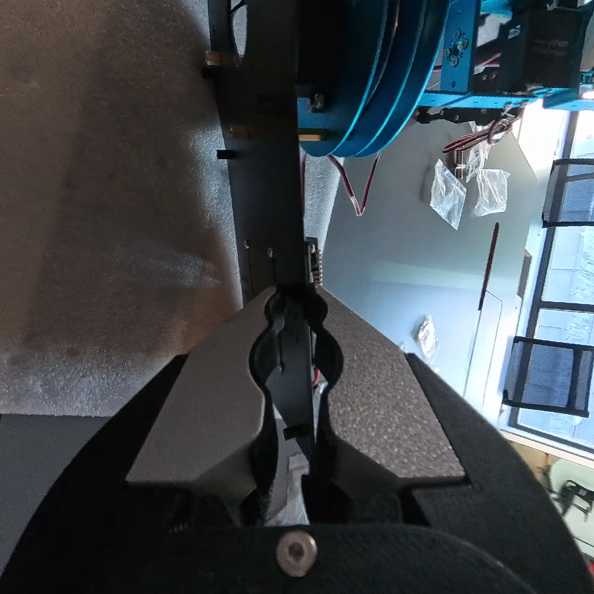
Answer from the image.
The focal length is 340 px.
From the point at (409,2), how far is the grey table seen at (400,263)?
Roughly 29cm

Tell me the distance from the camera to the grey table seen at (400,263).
Roughly 40cm

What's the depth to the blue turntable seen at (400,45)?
Roughly 15cm

